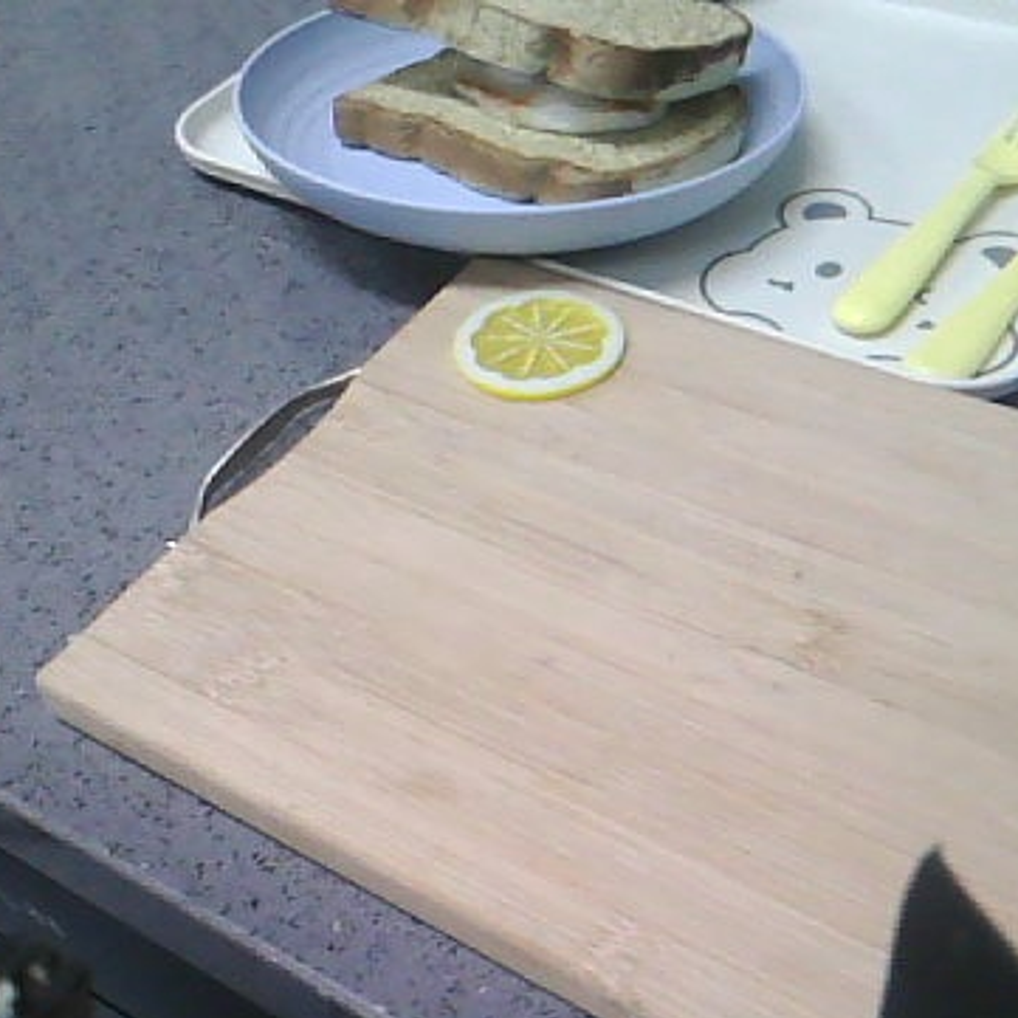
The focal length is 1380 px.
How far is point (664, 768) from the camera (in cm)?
36.0
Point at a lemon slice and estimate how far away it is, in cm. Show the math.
Pixel: (534, 345)
Opposite edges: (455, 345), (624, 345)
Size in pixels = 624 − 455 = 169 px
Physical size ≈ 5.8 cm
Depth = focal length × physical size ÷ size in pixels = 1380 × 5.8 ÷ 169 = 47.4 cm
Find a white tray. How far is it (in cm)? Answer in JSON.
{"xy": [912, 77], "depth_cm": 59.9}
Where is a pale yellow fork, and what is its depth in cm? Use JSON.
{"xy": [1016, 153], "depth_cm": 54.2}
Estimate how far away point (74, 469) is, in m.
0.482
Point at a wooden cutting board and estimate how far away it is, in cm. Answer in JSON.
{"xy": [630, 675], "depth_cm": 38.1}
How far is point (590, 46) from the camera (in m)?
0.492
